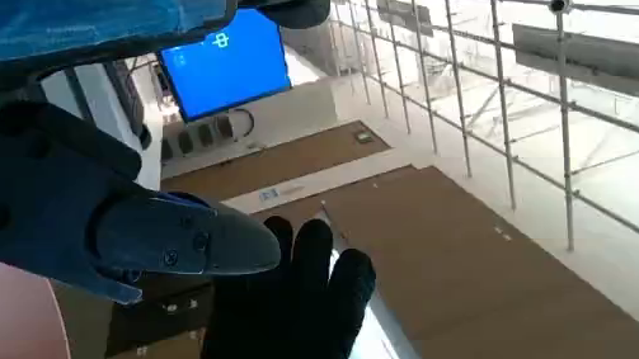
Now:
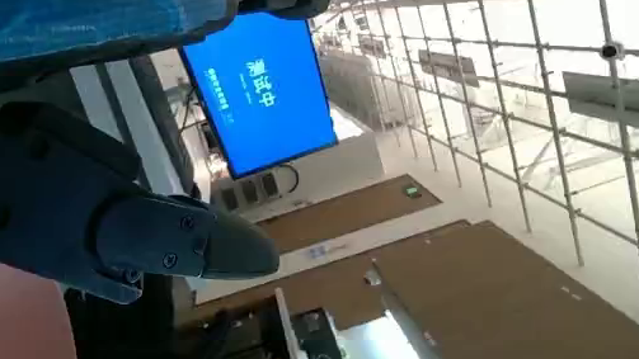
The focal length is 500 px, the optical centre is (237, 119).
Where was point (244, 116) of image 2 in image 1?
[197, 58]
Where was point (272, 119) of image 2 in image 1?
[227, 63]
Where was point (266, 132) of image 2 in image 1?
[219, 75]
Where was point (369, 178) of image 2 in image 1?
[322, 123]
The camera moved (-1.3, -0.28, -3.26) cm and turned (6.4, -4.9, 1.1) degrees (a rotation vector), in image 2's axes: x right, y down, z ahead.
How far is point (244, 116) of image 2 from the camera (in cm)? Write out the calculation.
Match in image 1: (197, 58)
Lens distortion: small
Without the rotation = (197, 58) rotated by (-6.4, 4.9, -1.1) degrees = (239, 115)
Shift in x = 239 - 244 = -5 px, too small to triangulate
Estimated depth ~ 143.7 cm
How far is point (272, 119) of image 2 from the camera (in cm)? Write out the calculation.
Match in image 1: (227, 63)
Lens distortion: small
Without the rotation = (227, 63) rotated by (-6.4, 4.9, -1.1) degrees = (269, 119)
Shift in x = 269 - 272 = -3 px, too small to triangulate
Estimated depth ~ 144.4 cm
